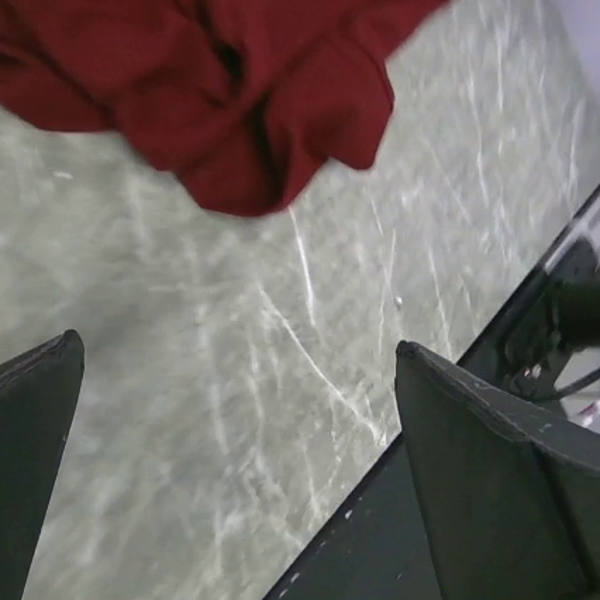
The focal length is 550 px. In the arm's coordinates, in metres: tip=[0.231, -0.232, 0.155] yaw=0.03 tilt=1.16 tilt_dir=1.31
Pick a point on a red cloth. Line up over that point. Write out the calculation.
Red cloth: at (234, 57)
Where the gripper would land: (80, 366)
Error right in the picture ≈ 0.053 m
Error up in the picture ≈ 0.160 m
Picture right, in the arm's axes = (cos(yaw), sin(yaw)) = (cos(0.03), sin(0.03)) = (1.000, 0.030)
Picture up, in the arm's axes = (-sin(yaw), cos(yaw)) = (-0.030, 1.000)
Move = error right · picture right + error up · picture up = 0.053 · (1.000, 0.030) + 0.160 · (-0.030, 1.000) = (0.048, 0.162) m
Target = tip + move = (0.231, -0.232) + (0.048, 0.162) = (0.279, -0.070) m
Length of the move = √(0.048² + 0.162²) = 0.169 m
Already lined up (within 0.02 m)? 0.169 ≥ 0.02, so no
